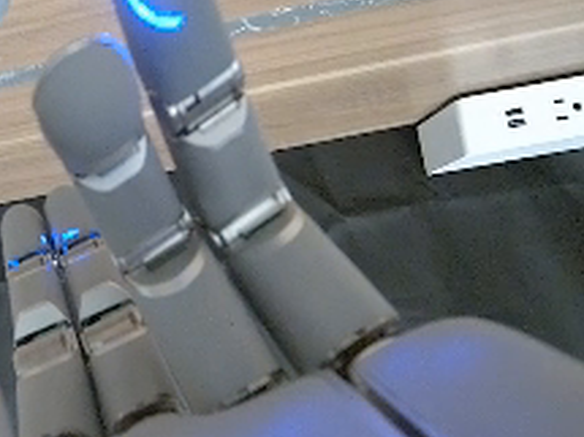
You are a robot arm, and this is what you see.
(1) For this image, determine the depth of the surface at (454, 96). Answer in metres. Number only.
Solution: 0.554
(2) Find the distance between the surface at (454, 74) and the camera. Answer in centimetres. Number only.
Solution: 49.6
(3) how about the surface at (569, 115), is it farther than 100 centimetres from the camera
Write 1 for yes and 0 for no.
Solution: 0
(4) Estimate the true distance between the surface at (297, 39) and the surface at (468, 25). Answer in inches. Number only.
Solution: 4.2
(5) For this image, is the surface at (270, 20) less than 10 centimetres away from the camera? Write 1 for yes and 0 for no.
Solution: 0
